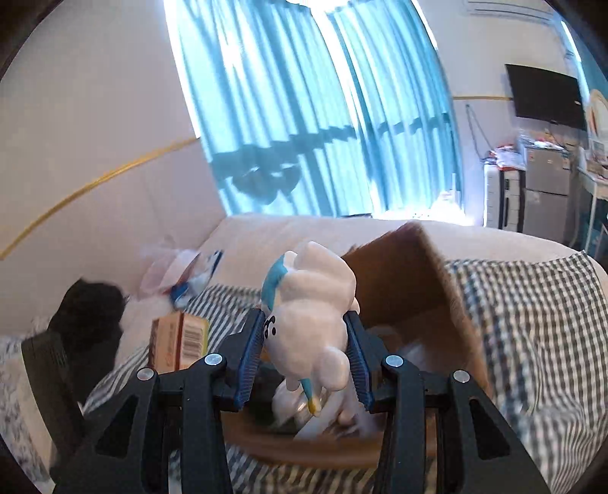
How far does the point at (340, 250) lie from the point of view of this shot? 577 mm
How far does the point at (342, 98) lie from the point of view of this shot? 1773 mm
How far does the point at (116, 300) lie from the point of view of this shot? 555 mm
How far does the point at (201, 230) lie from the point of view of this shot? 1017 mm
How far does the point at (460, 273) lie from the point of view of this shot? 321 mm
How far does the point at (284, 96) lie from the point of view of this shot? 1282 mm
